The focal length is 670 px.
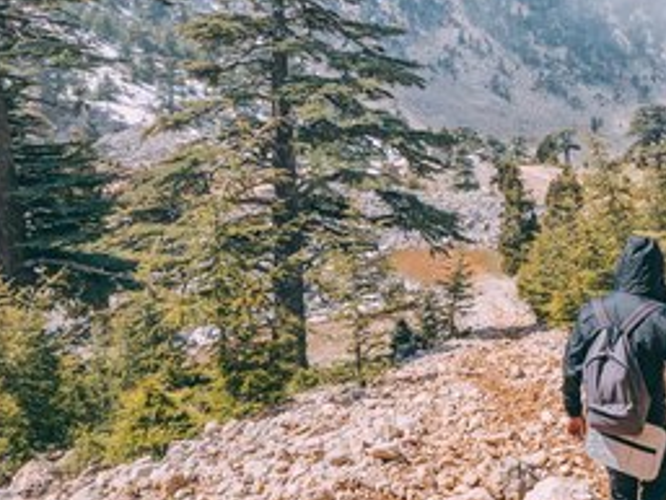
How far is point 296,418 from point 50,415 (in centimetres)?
455

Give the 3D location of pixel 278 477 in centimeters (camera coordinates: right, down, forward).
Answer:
(-38, 197, 645)

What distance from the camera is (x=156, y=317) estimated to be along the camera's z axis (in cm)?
1087

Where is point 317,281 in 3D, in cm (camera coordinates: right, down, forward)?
(-12, 41, 1016)

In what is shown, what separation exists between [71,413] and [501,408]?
265 inches

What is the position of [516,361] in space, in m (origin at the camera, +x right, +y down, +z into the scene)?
(2.93, 1.73, 10.35)

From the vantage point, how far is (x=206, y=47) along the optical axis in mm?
15203

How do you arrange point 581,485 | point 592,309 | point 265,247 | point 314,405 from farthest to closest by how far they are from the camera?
point 265,247 → point 314,405 → point 581,485 → point 592,309

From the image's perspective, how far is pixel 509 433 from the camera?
6944 millimetres

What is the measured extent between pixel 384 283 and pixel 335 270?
2.76 m

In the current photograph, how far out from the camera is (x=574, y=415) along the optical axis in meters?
4.46

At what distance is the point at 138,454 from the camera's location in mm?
8987

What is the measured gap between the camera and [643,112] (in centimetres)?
6875

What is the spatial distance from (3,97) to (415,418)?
16.3m

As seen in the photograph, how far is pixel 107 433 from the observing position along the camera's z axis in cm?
990

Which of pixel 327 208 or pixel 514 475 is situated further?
pixel 327 208

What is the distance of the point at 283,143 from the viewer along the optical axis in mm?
14858

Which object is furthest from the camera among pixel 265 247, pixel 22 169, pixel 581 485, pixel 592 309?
pixel 22 169

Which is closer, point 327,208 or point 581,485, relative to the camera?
point 581,485

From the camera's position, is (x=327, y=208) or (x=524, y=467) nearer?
(x=524, y=467)

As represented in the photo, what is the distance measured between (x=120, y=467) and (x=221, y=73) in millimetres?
9202

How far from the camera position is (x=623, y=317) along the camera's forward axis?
4.07 m

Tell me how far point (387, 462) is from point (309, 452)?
0.87 meters
